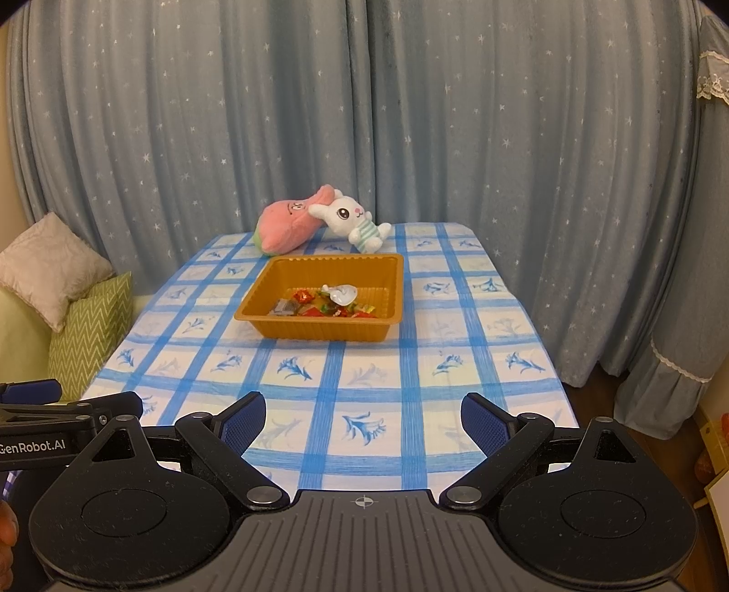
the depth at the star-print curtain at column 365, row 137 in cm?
87.2
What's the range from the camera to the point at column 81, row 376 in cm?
80.8
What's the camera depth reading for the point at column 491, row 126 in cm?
84.6
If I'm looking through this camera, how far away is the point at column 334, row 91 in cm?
76.7
